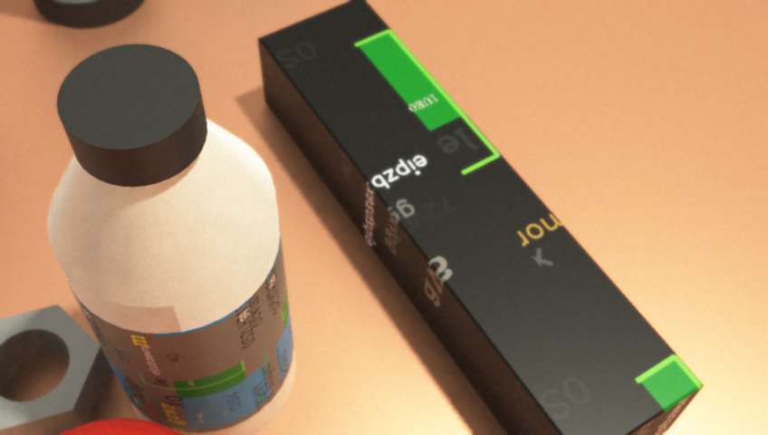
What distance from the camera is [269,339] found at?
0.840 feet

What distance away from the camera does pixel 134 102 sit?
190 millimetres

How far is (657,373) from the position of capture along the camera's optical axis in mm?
269

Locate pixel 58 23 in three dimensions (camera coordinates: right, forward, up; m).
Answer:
(-0.143, 0.395, 0.085)

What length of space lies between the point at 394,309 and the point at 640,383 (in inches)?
3.63

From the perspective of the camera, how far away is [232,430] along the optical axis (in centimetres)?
28.2

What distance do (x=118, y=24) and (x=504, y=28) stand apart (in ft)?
0.562

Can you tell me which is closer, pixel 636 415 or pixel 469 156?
pixel 636 415

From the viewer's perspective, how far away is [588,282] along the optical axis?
11.27 inches

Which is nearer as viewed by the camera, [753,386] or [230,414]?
[230,414]

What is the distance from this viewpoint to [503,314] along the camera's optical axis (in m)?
0.279

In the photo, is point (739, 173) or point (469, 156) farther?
point (739, 173)

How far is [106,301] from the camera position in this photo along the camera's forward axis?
0.697ft

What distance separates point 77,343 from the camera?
0.288 meters

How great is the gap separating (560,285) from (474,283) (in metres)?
0.027

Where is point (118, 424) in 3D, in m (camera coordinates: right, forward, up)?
(-0.071, 0.240, -0.055)

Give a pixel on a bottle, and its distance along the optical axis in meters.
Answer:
(172,246), 0.205 meters

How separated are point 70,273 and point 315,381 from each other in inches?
4.45
